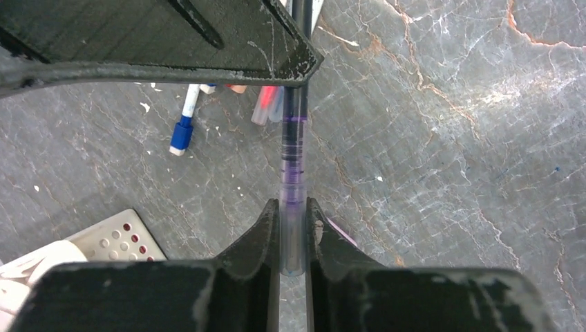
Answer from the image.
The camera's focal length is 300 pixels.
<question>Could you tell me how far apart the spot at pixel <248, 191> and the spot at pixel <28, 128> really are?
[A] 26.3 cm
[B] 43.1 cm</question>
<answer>A</answer>
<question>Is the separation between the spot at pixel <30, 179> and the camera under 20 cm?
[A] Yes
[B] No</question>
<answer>B</answer>
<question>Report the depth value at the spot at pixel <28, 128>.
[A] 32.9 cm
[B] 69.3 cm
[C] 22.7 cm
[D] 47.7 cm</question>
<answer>A</answer>
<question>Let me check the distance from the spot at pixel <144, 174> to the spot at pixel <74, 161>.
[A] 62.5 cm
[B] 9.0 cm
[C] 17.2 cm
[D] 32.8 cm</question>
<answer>B</answer>
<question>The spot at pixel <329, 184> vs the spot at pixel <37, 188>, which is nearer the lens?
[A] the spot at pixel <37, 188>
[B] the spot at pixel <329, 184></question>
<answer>B</answer>
